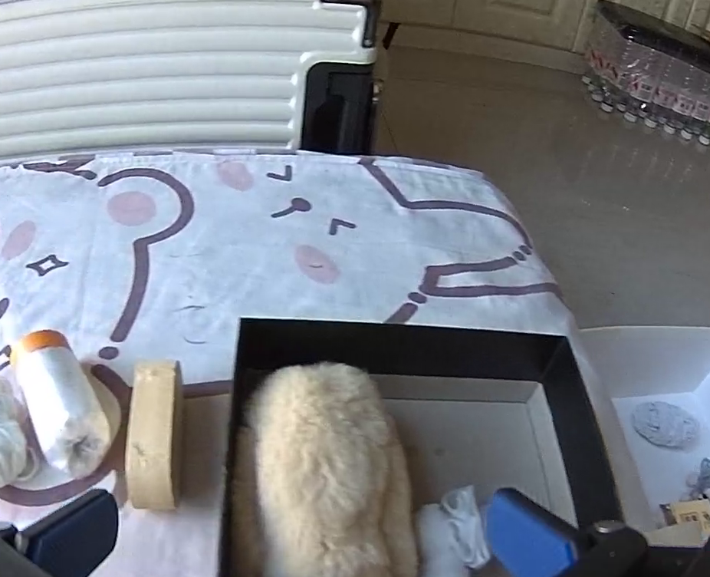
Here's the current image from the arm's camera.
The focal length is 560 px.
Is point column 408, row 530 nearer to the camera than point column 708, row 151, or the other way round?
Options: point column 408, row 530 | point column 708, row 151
point column 408, row 530
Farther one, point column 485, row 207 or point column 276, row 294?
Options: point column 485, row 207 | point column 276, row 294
point column 485, row 207
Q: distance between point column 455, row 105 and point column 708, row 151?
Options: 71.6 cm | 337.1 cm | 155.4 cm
71.6 cm
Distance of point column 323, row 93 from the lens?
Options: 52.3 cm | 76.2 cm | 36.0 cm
52.3 cm
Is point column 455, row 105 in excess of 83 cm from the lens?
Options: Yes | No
Yes
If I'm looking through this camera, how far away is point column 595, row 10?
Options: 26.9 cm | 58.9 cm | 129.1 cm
129.1 cm
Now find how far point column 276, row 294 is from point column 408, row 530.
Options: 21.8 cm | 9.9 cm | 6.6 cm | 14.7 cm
21.8 cm
